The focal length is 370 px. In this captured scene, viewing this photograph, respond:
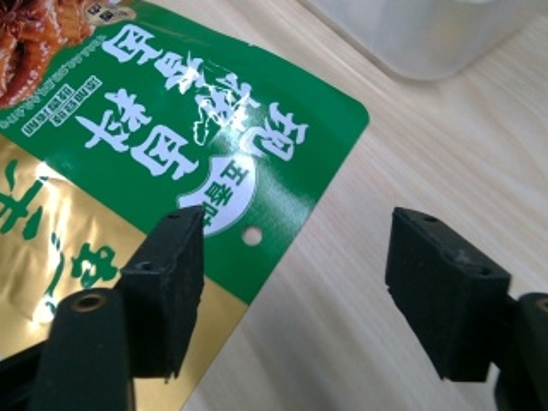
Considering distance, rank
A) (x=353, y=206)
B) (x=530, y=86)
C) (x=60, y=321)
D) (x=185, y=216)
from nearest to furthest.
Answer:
(x=60, y=321) → (x=185, y=216) → (x=353, y=206) → (x=530, y=86)

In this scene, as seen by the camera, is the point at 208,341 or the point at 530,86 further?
the point at 530,86

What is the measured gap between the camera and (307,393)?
4.77 inches

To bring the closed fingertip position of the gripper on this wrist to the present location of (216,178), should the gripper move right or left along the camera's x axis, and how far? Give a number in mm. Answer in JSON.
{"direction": "left", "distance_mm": 27}

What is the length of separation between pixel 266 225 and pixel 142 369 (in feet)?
0.260

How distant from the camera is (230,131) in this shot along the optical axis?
0.152m

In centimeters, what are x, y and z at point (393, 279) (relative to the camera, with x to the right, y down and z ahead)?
(3.1, 2.0, 9.9)

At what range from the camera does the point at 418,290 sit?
86 millimetres

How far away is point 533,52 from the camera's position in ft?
0.626

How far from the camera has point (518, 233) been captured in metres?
0.147

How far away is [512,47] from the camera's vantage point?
0.192 m

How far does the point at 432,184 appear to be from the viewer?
156 mm

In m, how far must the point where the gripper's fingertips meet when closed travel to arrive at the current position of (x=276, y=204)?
0.035

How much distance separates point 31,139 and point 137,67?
5.3 cm

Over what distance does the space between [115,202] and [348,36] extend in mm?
136

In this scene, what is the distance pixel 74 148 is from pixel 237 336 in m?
0.096

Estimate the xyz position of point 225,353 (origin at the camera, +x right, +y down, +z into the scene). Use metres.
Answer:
(-0.017, 0.050, 0.125)

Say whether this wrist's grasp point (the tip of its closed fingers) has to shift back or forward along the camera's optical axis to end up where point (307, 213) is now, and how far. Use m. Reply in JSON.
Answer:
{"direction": "forward", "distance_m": 0.035}

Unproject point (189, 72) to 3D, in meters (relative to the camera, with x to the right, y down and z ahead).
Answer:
(-0.037, -0.058, 0.161)

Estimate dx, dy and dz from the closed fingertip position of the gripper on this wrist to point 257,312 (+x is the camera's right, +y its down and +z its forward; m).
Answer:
(-0.010, 0.031, 0.019)

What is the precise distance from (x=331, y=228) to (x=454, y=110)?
85 millimetres

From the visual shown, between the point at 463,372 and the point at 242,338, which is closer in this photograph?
the point at 463,372

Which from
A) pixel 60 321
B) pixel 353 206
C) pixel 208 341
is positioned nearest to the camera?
pixel 60 321

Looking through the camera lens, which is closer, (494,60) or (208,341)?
(208,341)

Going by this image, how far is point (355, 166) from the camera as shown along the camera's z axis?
158mm

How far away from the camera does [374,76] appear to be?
0.592ft

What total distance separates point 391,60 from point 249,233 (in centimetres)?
10.3
